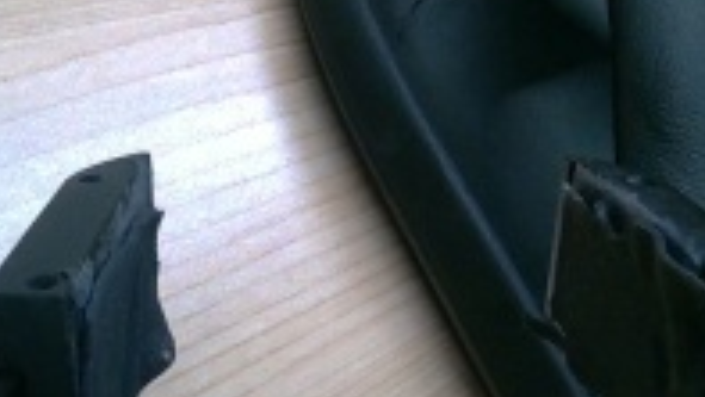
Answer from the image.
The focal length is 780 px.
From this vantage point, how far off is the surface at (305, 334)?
0.166 m
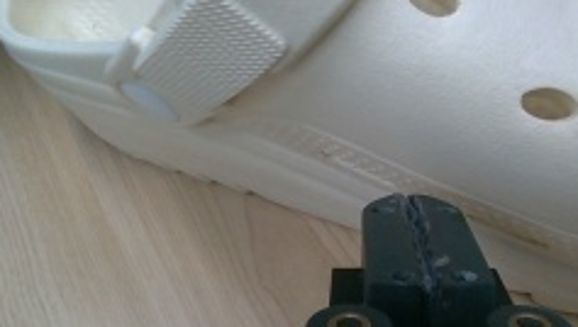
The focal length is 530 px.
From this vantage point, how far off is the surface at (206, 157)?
0.167 m
